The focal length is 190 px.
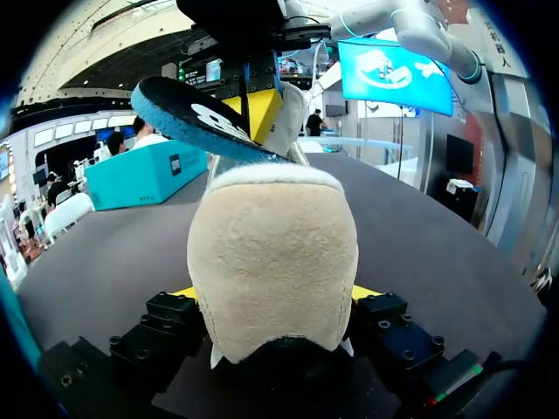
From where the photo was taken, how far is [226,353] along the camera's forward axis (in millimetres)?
61

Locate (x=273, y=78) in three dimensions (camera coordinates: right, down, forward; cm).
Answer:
(-0.3, -9.5, 10.4)

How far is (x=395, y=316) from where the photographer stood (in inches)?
2.51

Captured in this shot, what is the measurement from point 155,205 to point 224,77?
13.95 inches

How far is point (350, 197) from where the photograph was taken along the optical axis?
0.35 meters

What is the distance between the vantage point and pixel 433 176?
4.173ft

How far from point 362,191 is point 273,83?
1.098ft

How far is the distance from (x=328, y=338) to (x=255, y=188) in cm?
6.6

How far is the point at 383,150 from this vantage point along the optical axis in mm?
2843

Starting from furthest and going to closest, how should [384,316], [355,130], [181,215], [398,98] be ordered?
[355,130] > [398,98] > [181,215] > [384,316]

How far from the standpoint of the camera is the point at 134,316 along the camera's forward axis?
0.369 feet

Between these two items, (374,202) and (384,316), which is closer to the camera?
(384,316)

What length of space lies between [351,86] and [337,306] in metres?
1.71

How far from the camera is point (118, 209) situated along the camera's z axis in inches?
14.15

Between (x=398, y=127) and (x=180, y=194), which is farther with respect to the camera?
(x=398, y=127)

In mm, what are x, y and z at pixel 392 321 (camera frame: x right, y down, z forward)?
(52, 48, 61)

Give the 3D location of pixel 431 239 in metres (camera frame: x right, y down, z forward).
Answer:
(0.224, 0.038, 0.198)

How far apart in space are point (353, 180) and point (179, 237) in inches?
16.70

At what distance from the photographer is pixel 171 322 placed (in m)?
0.06

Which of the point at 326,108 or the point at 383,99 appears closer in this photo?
the point at 383,99

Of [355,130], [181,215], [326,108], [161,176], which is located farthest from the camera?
[326,108]

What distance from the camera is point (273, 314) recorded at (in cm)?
5.9

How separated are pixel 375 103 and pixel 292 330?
472.0 centimetres
